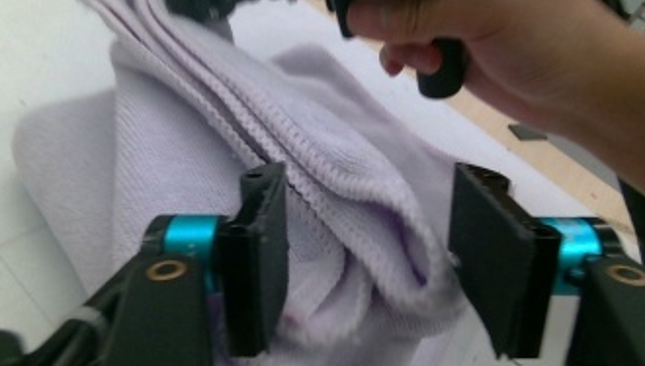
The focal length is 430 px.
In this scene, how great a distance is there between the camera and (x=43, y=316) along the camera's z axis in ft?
0.492

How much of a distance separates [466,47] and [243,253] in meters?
0.170

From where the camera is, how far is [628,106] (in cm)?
16.8

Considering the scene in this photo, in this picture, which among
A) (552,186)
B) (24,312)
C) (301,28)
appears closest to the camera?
(24,312)

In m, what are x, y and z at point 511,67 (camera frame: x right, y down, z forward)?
(0.079, -0.049, 0.176)

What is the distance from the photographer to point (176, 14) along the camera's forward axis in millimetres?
158

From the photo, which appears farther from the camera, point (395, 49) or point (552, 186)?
point (552, 186)

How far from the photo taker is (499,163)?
0.326m

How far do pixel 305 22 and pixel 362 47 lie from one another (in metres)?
0.055

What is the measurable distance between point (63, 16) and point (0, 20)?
0.033m

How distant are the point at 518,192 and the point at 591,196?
0.101 meters

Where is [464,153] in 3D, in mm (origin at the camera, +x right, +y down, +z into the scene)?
(107, -22, 319)

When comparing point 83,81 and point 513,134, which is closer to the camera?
point 83,81

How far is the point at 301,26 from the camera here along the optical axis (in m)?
0.370

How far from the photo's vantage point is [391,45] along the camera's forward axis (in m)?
0.202

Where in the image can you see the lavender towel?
(305,169)

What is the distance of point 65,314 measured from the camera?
0.152 m

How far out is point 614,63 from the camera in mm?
162
